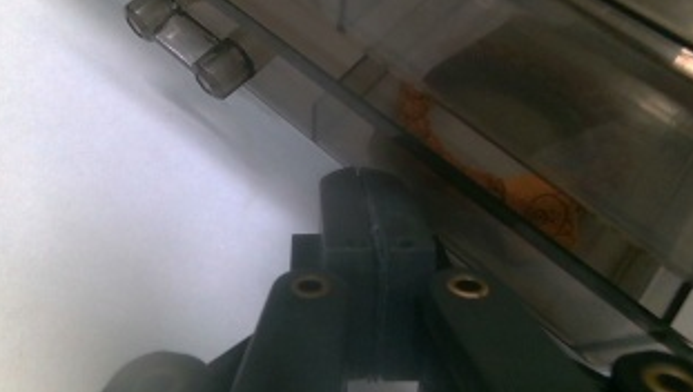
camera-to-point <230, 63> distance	9.3 centimetres
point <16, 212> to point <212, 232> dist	4.9 centimetres
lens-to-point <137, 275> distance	10.8 centimetres
